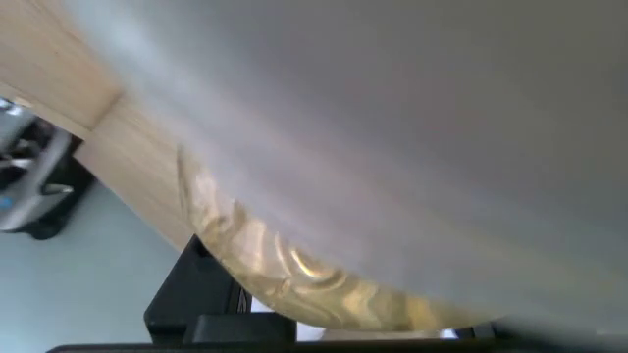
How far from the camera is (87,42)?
0.516 m

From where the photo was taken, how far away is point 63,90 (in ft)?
1.707

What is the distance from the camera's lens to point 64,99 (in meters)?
0.526

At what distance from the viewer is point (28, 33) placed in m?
0.462

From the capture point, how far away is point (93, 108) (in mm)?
562

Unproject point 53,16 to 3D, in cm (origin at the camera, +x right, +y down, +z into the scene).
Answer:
(-38.4, -23.5, 47.2)

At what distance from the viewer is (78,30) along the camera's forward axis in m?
0.498

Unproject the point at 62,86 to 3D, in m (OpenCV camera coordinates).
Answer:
(-0.408, -0.144, 0.518)

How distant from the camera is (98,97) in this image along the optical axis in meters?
0.561

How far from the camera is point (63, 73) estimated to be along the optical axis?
51.1 centimetres

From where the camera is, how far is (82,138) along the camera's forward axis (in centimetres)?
53.1

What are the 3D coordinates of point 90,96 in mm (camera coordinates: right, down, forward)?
(-385, -136, 552)
